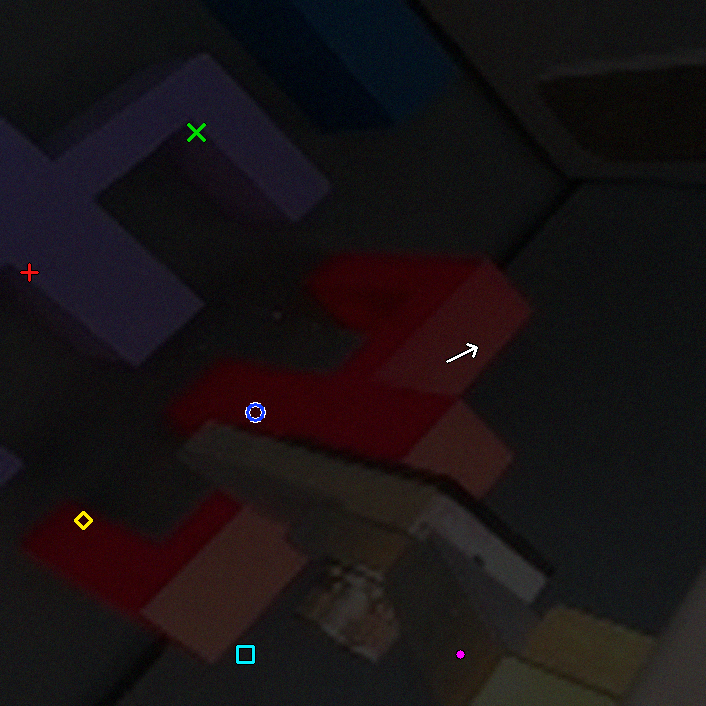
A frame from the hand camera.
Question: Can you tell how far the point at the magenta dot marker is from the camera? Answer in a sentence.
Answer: Looking through the camera, the point at the magenta dot marker is about 10.4 centimeters away.

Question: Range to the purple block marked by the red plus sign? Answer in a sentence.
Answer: The purple block marked by the red plus sign has a depth from the camera of 26.9 centimeters.

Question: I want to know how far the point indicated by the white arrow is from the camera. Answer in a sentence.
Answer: From the viewpoint of this photo, the point indicated by the white arrow is 32.5 centimeters away.

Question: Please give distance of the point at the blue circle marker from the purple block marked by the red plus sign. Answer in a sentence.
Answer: distance from the point at the blue circle marker to the purple block marked by the red plus sign is roughly 8.3 centimeters

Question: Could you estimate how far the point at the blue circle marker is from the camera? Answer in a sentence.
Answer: The depth of the point at the blue circle marker is 31.3 centimeters.

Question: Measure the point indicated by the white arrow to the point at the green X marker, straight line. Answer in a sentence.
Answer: The Euclidean distance from the point indicated by the white arrow to the point at the green X marker measures 11.2 centimeters.

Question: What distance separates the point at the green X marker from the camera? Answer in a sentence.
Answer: From where the picture was taken, the point at the green X marker is about 29.9 centimeters away.

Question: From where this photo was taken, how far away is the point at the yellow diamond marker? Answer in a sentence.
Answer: The point at the yellow diamond marker has a depth from the camera of 30.8 centimeters.

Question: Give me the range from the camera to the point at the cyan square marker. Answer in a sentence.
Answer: The point at the cyan square marker sits 33.7 centimeters from the camera.

